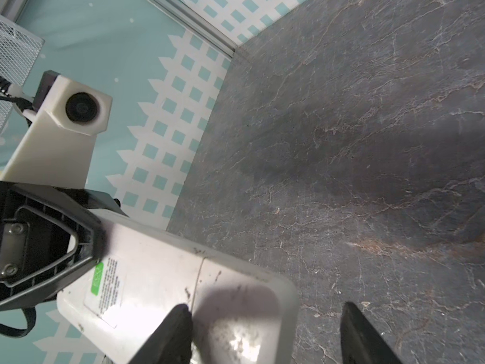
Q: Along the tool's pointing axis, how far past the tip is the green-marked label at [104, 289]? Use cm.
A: 3.0cm.
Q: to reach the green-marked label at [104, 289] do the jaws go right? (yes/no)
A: No.
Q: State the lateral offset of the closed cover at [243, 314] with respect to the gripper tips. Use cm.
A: Left by 0.7cm.
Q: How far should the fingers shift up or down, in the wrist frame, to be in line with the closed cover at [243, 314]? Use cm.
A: Up by 0.7cm.
